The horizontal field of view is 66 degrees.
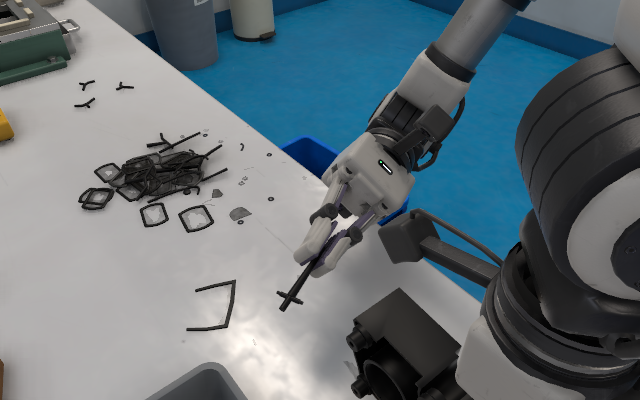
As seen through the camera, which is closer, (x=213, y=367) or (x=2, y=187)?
(x=213, y=367)

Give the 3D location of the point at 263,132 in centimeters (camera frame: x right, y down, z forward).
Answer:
(-24.4, -29.1, 212.8)

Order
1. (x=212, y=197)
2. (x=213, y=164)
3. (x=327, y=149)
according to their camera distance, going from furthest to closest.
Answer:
1. (x=327, y=149)
2. (x=213, y=164)
3. (x=212, y=197)

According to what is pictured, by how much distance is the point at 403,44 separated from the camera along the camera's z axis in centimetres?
278.3

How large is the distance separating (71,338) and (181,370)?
11.7 cm

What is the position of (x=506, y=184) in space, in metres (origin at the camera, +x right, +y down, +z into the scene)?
(0.687, -0.057, 1.817)

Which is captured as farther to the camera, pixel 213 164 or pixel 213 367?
pixel 213 164

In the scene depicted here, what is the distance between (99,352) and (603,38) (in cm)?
272.7

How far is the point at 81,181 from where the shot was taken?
65.1 centimetres

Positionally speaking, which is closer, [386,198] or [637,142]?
[637,142]

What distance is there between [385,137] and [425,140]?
6.0 cm

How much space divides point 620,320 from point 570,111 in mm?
75

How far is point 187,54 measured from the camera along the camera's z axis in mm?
2534

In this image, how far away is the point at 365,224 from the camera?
443 millimetres

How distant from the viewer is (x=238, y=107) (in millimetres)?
2296

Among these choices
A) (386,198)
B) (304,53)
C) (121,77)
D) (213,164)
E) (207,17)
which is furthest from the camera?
(304,53)

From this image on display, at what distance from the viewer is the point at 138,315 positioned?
484 mm

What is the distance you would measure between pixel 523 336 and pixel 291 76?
2428 mm

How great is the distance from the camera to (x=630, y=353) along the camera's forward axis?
17.0 cm

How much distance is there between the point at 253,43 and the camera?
284.9cm

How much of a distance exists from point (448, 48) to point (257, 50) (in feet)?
7.979

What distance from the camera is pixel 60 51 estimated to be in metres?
0.920

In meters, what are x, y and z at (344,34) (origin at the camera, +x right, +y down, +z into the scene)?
(0.145, -0.978, 2.913)
